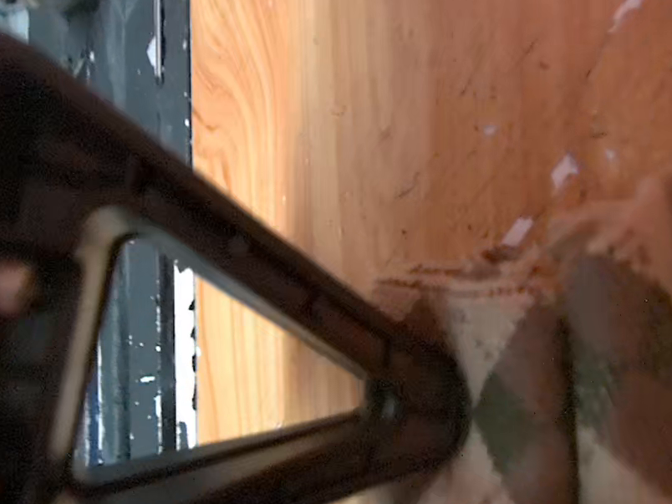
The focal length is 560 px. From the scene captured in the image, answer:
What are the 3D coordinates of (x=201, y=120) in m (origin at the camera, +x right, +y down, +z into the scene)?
(-0.039, -0.038, 0.198)

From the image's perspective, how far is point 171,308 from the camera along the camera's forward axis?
208 millimetres

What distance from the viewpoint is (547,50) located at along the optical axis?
0.11 meters

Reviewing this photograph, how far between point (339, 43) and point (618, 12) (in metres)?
0.07

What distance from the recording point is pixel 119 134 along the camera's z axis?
7.1cm

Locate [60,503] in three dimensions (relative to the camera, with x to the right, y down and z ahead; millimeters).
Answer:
(-31, 28, 70)

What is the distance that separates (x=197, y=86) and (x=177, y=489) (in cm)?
14.9

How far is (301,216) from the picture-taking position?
16.0 cm

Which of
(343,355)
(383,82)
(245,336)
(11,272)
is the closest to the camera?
(11,272)

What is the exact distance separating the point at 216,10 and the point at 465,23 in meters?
0.10

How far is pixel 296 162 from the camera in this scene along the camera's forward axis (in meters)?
0.16

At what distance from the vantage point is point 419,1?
0.456 feet

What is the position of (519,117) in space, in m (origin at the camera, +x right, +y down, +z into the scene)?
(0.039, -0.026, 0.116)

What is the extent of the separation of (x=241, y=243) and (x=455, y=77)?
0.07m

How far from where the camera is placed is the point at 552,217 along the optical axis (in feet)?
0.35

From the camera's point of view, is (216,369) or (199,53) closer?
(216,369)

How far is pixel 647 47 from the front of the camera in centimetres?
9.8

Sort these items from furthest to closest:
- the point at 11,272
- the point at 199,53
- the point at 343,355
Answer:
the point at 199,53
the point at 343,355
the point at 11,272

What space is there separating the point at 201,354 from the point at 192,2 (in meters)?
0.11

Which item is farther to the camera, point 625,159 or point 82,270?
point 625,159

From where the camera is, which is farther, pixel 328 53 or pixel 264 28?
pixel 264 28

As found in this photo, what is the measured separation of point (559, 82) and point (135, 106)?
0.17m

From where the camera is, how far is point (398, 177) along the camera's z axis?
13.7 cm
